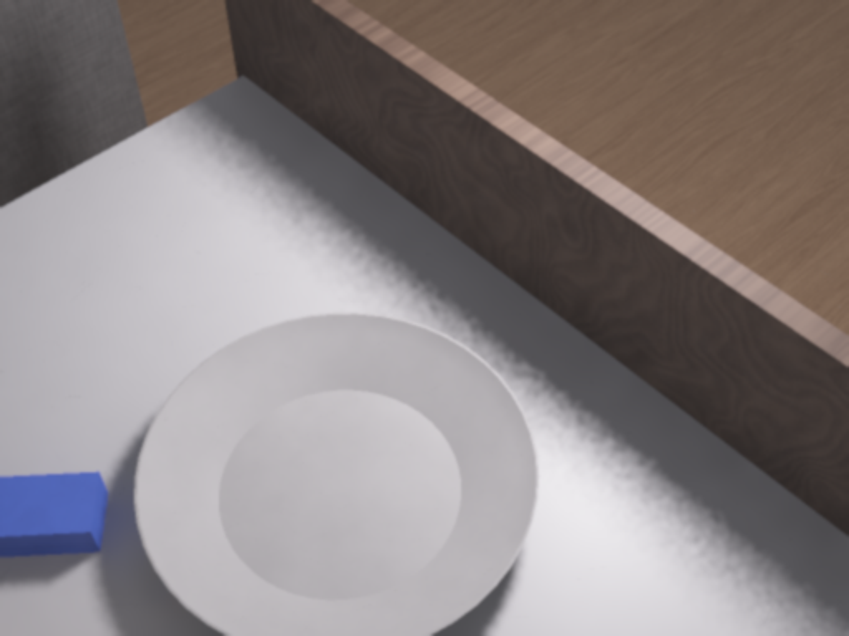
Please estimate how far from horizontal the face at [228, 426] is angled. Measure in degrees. 27 deg
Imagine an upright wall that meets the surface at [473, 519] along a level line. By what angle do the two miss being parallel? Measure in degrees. 63 deg
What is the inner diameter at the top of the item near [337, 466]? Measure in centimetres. 26.6 centimetres
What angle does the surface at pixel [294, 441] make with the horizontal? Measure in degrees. 0 deg
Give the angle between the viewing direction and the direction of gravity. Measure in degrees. 40 deg
